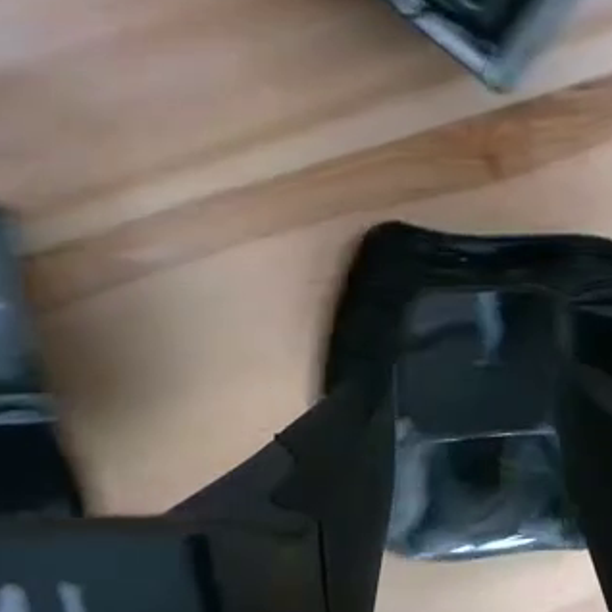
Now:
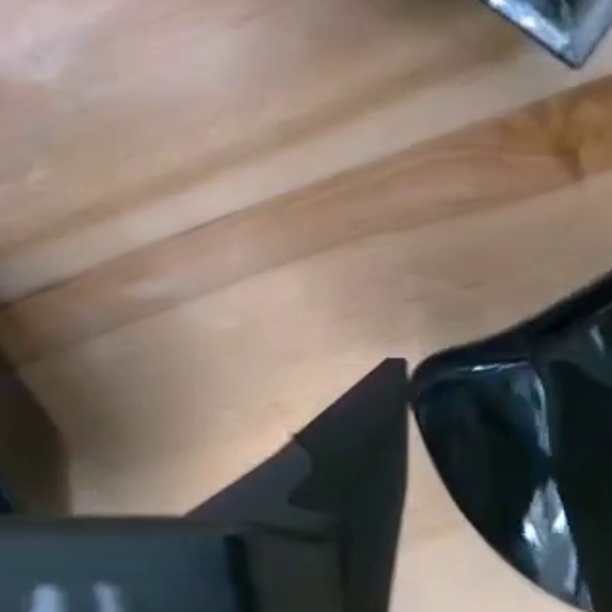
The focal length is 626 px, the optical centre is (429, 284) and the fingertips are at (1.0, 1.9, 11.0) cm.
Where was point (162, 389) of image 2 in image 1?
[152, 341]
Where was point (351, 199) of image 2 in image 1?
[320, 185]
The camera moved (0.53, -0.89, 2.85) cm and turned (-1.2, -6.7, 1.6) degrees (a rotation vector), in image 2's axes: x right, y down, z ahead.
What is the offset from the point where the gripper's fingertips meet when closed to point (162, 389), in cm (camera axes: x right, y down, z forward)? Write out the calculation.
Match in image 1: (152, 341)
Lens distortion: small
Corrected for the turn = (152, 341) rotated by (1.2, 6.7, -1.6) degrees = (237, 332)
Parallax in x = 237 - 162 = 75 px
Pixels from centre = 237 - 429 = -192 px
Depth = (focal length * move right - pixels from centre * move ahead) / parallax = (626 * 0.53 - (-192) * 2.85) / 75 = (331.78 - (-547.2)) / 75 = 878.98 / 75 = 11.7 cm
Right of the camera = (x - centre x) * depth / focal length = (162 - 429) * 11.7 / 626 = -5.0 cm
Down from the camera = (y - centre y) * depth / focal length = (389 - 284) * 11.7 / 626 = 2.0 cm
Offset = (right, down, depth) - fingertips = (-5.0, 2.0, 11.7) - (1.0, 1.9, 11.0) = (-6.0, 0.1, 0.7) cm
Would the fingertips close on that exact spot? no
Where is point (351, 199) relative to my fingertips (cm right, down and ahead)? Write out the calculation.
Match in image 1: (320, 185)
Lens distortion: small
Corrected for the turn = (320, 185) rotated by (1.2, 6.7, -1.6) degrees = (391, 175)
Parallax in x = 391 - 351 = 40 px
Pixels from centre = 391 - 429 = -38 px
Depth = (focal length * move right - pixels from centre * move ahead) / parallax = (626 * 0.53 - (-38) * 2.85) / 40 = (331.78 - (-108.3)) / 40 = 440.08 / 40 = 11.0 cm
Right of the camera = (x - centre x) * depth / focal length = (351 - 429) * 11.0 / 626 = -1.4 cm
Down from the camera = (y - centre y) * depth / focal length = (199 - 284) * 11.0 / 626 = -1.5 cm
Offset = (right, down, depth) - fingertips = (-1.4, -1.5, 11.0) - (1.0, 1.9, 11.0) = (-2.4, -3.4, 0.0) cm
Would the fingertips close on that exact spot? no
